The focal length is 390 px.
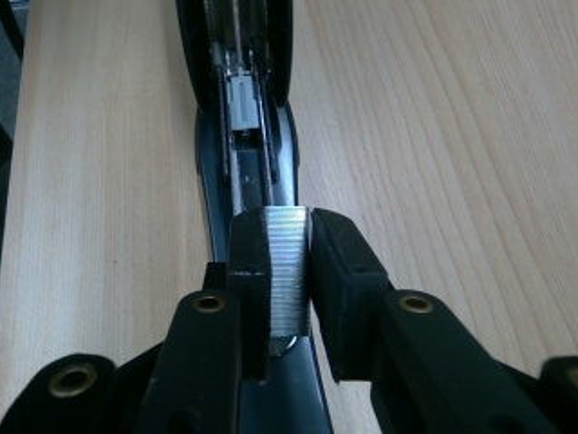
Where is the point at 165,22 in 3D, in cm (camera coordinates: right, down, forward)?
(-8.0, -12.5, 24.5)

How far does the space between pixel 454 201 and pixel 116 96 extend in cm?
19.6

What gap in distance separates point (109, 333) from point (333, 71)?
0.619 ft

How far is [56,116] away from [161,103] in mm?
61

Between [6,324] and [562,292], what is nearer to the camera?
[6,324]

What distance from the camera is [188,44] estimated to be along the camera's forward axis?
16.4 cm

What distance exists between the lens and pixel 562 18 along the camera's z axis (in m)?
0.260

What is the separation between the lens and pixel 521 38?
9.95 inches

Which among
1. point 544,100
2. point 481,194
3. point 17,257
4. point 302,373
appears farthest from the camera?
point 544,100

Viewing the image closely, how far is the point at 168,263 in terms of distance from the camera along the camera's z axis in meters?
0.189

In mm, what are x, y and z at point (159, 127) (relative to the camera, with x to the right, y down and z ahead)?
(-73, -51, 216)

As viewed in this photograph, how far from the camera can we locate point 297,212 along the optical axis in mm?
102

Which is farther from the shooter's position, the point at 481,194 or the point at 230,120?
the point at 481,194

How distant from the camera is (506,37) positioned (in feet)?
0.829

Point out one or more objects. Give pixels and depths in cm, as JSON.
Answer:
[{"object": "open magazine channel", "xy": [248, 116], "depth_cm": 17.2}]

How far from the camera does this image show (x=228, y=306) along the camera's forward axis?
6.9 cm

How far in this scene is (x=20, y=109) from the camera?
214 mm

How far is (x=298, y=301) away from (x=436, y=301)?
0.035 meters
